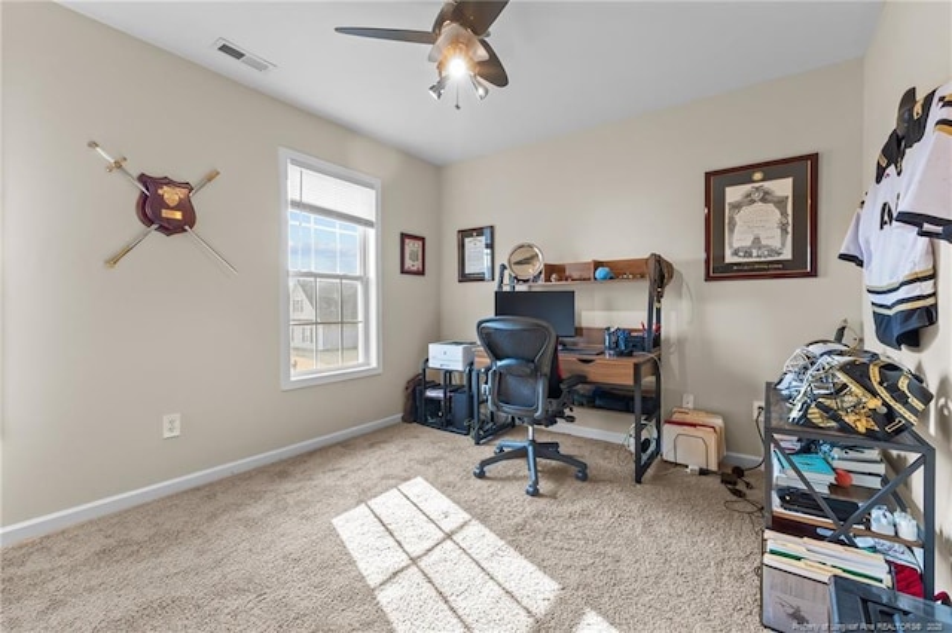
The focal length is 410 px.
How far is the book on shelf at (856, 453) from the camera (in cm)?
161.1
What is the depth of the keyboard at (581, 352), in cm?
297.3
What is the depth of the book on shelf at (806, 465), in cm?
157.8
